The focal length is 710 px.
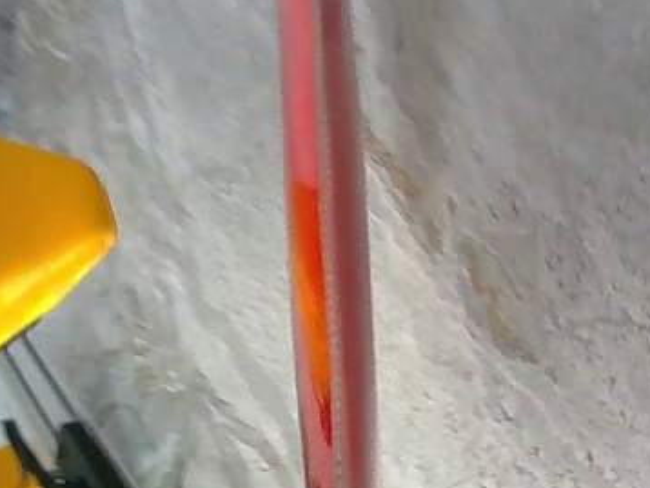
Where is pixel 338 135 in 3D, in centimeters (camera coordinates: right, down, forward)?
(0.2, -1.3, 8.4)

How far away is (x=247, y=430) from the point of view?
10.21 inches

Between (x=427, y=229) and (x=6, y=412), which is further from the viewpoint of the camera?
(x=6, y=412)

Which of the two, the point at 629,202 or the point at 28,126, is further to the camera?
the point at 28,126

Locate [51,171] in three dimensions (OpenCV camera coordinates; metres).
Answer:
(-0.051, -0.013, 0.134)

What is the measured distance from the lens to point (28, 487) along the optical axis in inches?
17.65

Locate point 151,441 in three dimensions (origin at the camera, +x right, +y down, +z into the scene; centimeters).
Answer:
(-8.0, 9.2, 32.3)

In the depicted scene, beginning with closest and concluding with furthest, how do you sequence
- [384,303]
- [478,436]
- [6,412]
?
[478,436], [384,303], [6,412]

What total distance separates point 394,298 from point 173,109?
0.493 ft

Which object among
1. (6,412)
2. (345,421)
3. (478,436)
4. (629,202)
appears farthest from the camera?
(6,412)

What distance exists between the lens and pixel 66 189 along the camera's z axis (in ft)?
0.445

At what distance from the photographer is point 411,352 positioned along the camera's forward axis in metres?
0.195

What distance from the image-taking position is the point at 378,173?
0.205m

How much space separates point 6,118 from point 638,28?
1.446 feet

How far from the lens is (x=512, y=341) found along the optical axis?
16.8 cm

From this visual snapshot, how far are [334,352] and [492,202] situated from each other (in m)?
0.106

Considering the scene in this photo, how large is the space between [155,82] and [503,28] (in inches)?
7.25

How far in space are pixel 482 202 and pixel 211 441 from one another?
0.528 feet

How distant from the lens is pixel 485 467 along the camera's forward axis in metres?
0.174

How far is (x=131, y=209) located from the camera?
0.335 meters

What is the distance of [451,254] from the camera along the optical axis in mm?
184

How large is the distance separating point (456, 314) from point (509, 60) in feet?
0.208

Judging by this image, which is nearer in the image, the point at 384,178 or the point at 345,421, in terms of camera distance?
the point at 345,421
